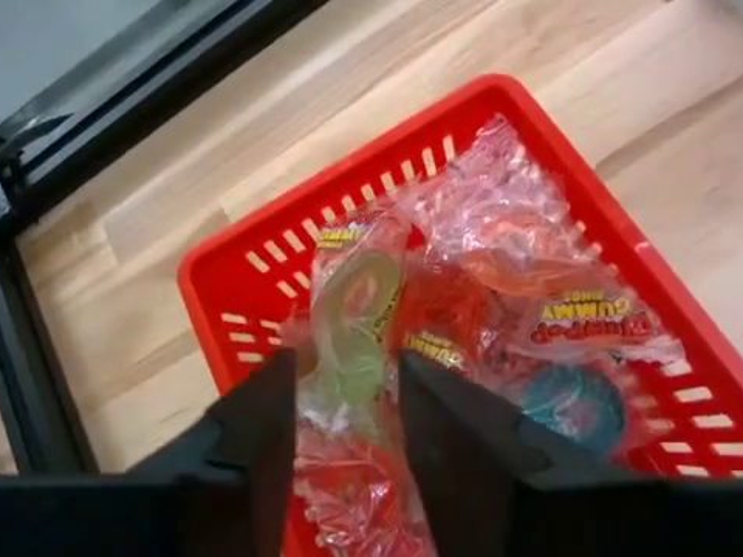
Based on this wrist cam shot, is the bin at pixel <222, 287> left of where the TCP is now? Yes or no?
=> yes
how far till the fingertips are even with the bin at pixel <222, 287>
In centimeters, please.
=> roughly 5.4 cm
